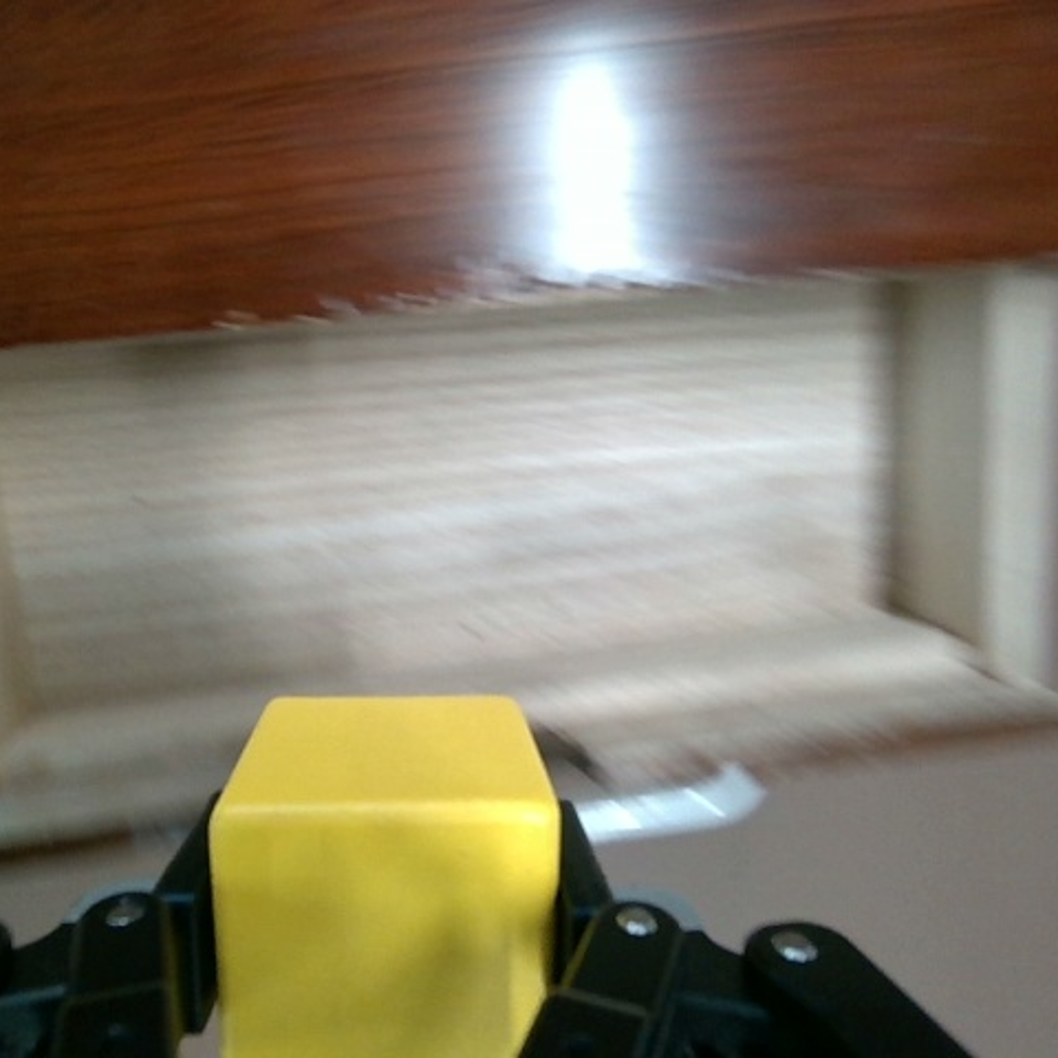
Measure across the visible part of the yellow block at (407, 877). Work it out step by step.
Physical size ≈ 5.0 cm
Endpoints: (212, 877), (556, 877)
Apparent size = 556 − 212 = 344 px
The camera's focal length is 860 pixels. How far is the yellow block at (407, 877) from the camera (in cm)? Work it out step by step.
Distance = focal length × physical size / apparent size = 860 × 5.0 / 344 = 12.5 cm
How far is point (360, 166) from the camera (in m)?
0.17
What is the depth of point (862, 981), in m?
0.10
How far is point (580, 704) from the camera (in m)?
0.26
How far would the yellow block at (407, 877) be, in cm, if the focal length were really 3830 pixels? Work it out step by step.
Distance = focal length × physical size / apparent size = 3830 × 5.0 / 344 = 55.7 cm
